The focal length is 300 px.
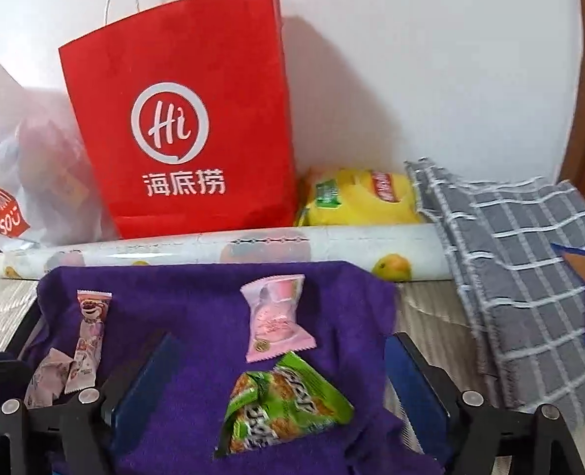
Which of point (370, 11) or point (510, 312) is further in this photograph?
point (370, 11)

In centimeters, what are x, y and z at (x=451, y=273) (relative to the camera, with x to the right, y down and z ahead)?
(15.9, 3.4, 27.1)

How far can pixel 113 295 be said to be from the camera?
10.78 inches

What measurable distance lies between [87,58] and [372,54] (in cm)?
30.9

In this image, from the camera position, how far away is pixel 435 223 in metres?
0.291

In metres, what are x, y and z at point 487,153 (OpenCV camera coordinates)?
(0.283, -0.126, 0.364)

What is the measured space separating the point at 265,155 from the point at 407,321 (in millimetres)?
198

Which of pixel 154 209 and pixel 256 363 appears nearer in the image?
pixel 256 363

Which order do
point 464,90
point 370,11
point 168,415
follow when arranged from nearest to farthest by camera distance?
point 168,415
point 370,11
point 464,90

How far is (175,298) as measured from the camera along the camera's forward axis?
0.889 feet

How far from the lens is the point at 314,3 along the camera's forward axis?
0.876 feet

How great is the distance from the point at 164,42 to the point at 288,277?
0.771ft

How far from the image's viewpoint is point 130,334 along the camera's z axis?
0.242 m

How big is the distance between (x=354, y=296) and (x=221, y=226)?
0.163 m

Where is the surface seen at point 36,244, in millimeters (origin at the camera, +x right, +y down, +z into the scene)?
(-347, 3, 303)

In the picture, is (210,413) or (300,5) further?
(300,5)

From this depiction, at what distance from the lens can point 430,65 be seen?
0.302 m

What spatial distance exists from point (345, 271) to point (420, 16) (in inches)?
12.18

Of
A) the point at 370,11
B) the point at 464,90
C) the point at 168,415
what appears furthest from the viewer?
the point at 464,90

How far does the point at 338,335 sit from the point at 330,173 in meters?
0.212

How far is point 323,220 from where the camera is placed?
0.316 meters

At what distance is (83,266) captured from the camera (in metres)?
0.277

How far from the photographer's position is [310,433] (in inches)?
6.08
